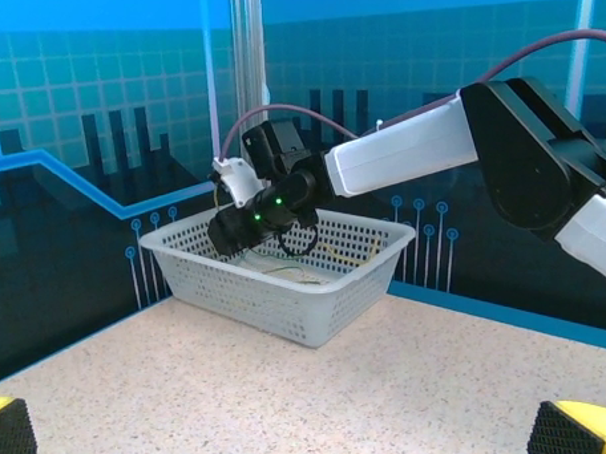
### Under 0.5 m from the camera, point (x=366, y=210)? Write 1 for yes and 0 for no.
0

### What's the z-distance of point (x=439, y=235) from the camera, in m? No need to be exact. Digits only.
0.81

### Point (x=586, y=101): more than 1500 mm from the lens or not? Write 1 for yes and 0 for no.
0

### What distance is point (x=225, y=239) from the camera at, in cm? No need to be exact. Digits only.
71

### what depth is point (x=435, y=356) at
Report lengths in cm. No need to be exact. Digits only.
64

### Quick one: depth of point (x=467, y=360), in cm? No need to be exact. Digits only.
63

